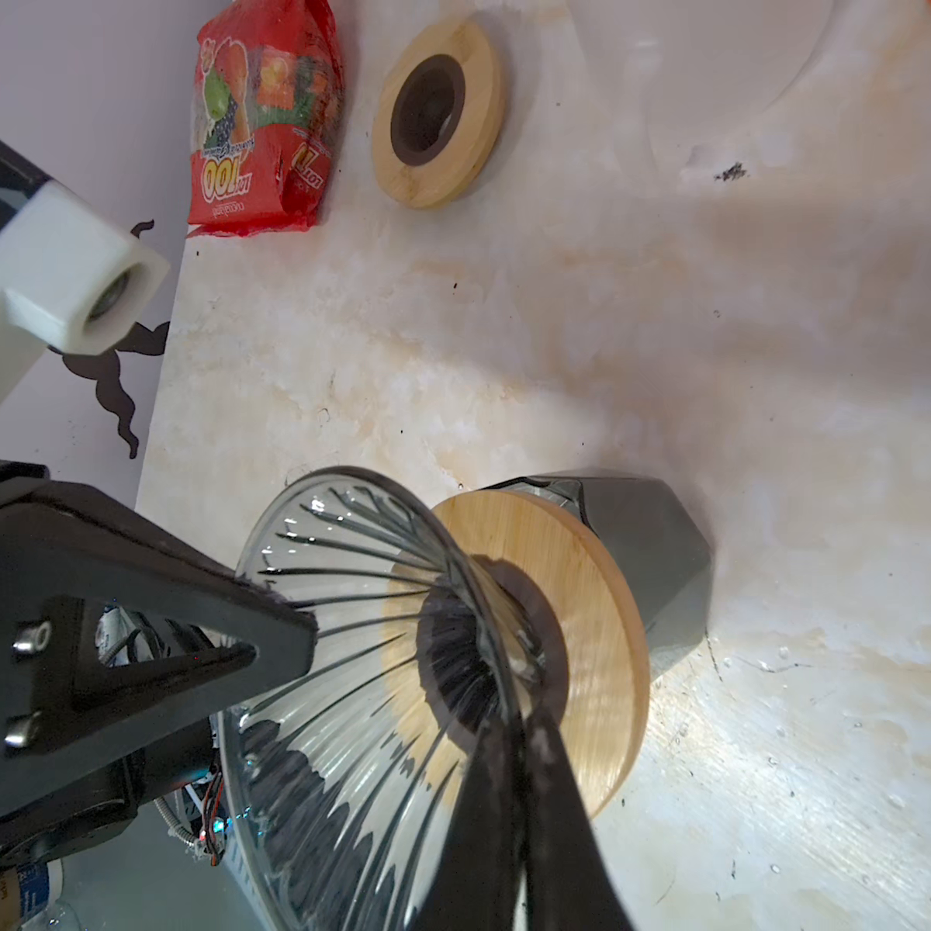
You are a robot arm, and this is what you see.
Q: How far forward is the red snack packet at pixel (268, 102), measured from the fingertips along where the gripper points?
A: About 0.381 meters
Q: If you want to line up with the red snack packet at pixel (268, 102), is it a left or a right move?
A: Left
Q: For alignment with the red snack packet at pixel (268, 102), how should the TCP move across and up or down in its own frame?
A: Left 0.175 meters, up 0.123 meters
